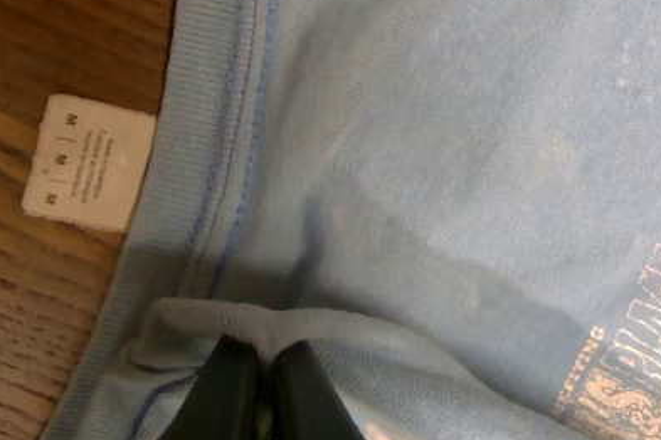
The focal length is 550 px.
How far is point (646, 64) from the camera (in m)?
0.137
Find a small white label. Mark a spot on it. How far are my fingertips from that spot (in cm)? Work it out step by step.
Where the fingertips would meet: pixel (262, 350), depth ≈ 9.5 cm
Small white label: pixel (95, 140), depth ≈ 11.7 cm
Forward = object depth - fingertip depth = 11.7 - 9.5 = 2.2 cm
Right of the fingertips ≈ -3.6 cm
Down from the fingertips ≈ -3.8 cm
Straight-line distance = √(forward² + right² + down²) = √(2.2² + (-3.6)² + (-3.8)²) = 5.7 cm
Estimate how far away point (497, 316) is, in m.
0.139
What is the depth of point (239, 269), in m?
0.126
